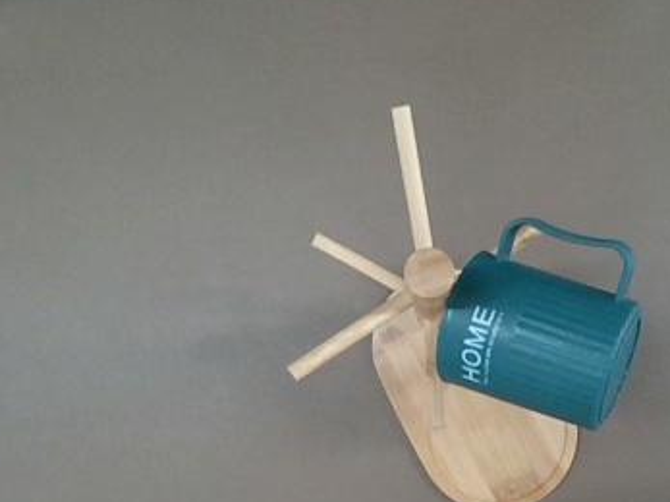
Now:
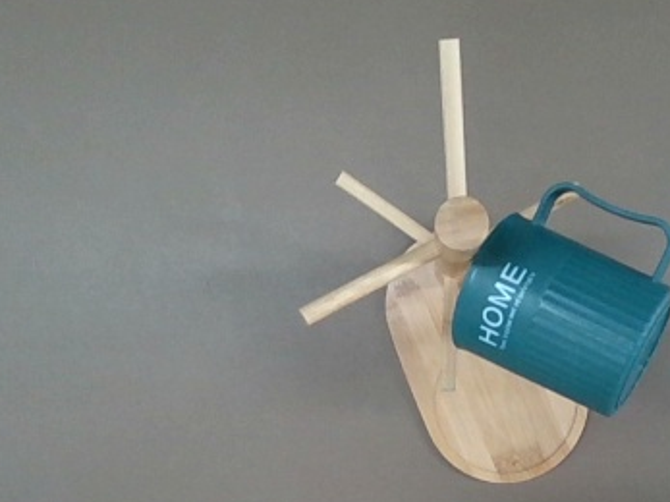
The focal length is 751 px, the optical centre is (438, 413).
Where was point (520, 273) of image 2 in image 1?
[489, 314]
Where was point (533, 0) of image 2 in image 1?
[483, 54]
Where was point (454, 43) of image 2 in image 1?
[405, 109]
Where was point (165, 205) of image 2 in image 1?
[154, 280]
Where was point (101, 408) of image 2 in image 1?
[109, 479]
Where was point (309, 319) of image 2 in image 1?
[297, 375]
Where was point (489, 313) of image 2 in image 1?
[467, 355]
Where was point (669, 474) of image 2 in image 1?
[663, 486]
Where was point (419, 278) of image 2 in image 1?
[403, 324]
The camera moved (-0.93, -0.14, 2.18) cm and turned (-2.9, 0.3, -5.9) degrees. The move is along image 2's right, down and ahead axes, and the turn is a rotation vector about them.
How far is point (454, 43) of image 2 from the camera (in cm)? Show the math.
In image 1: (405, 109)
Lens distortion: small
Without the rotation = (405, 109) rotated by (2.9, -0.3, 5.9) degrees = (434, 62)
Parallax in x = 434 - 454 = -20 px
Pixels from centre = 434 - 438 = -4 px
Depth = (focal length * move right - pixels from centre * move ahead) / parallax = (751 * (-0.93) - (-4) * 2.18) / (-20) = (-698.43 - (-8.72)) / (-20) = -689.71 / (-20) = 34.5 cm
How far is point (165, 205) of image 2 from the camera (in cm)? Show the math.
In image 1: (154, 280)
Lens distortion: small
Without the rotation = (154, 280) rotated by (2.9, -0.3, 5.9) degrees = (164, 211)
Parallax in y = 211 - 205 = 6 px, too small to triangulate
Depth ~ 61.4 cm
